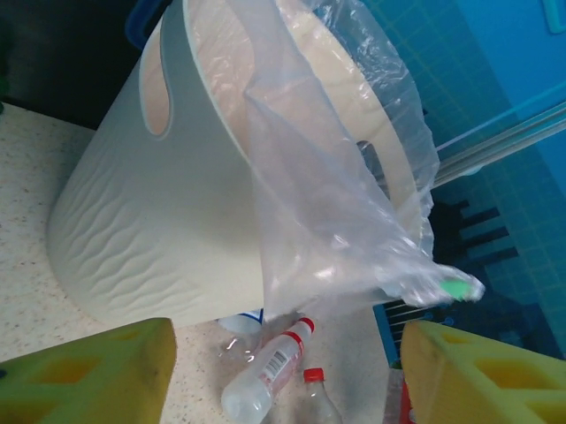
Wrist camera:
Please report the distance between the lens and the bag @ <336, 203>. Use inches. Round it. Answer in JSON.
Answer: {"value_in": 6}
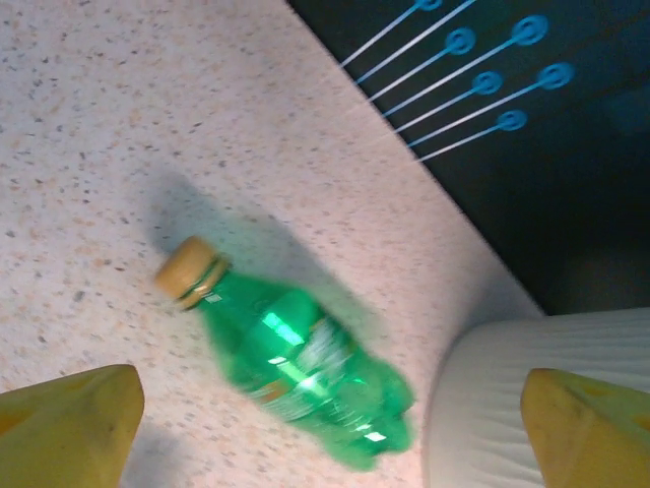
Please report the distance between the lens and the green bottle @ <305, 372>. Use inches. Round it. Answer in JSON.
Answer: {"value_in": 7}
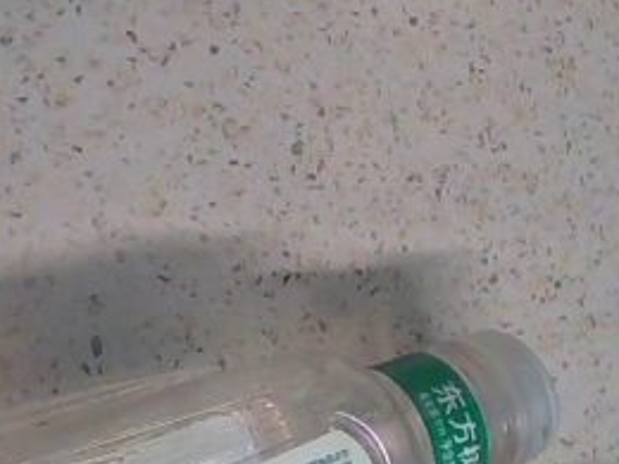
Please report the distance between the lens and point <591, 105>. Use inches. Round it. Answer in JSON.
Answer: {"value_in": 14}
